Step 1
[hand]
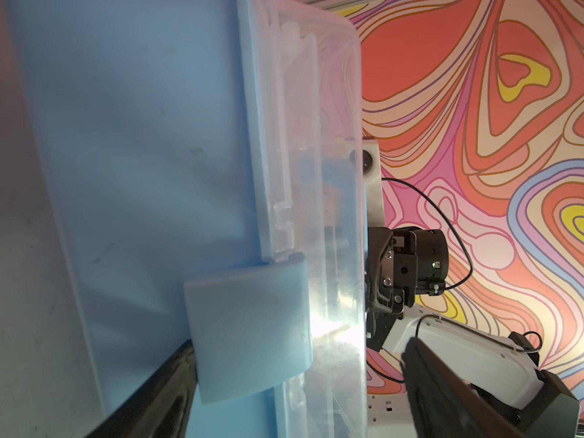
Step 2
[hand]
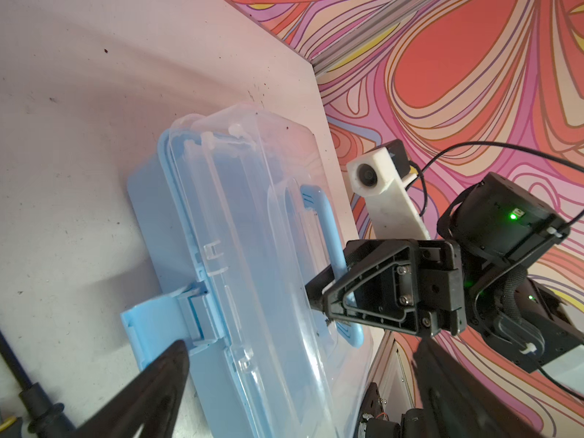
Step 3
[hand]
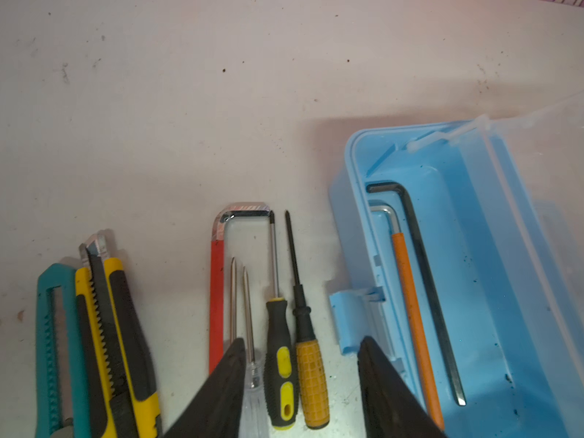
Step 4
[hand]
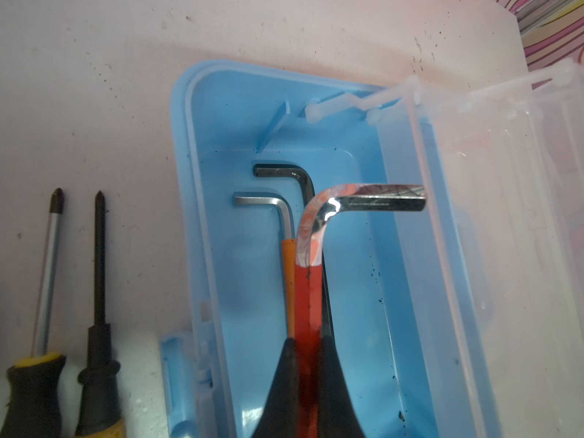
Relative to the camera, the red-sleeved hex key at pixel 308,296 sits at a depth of 0.090 meters.
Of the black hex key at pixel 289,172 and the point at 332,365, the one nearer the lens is the point at 332,365.
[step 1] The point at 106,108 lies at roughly 0.078 meters from the camera.
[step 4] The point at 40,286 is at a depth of 0.124 meters.
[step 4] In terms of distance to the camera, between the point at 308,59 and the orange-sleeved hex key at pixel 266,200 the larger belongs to the point at 308,59.
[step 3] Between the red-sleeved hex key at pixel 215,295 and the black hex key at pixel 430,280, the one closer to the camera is the red-sleeved hex key.
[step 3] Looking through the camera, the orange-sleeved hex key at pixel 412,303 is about 0.226 meters away.
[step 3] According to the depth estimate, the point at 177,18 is 0.274 meters from the camera.
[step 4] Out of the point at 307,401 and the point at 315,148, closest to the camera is the point at 307,401.
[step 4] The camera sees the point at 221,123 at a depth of 0.137 meters.
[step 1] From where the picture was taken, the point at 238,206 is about 0.094 meters away.
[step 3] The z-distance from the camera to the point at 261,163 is 0.247 meters.
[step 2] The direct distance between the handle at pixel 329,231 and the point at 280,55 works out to 0.493 meters.
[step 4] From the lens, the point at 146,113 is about 0.156 meters away.
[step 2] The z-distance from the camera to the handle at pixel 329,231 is 0.173 meters.
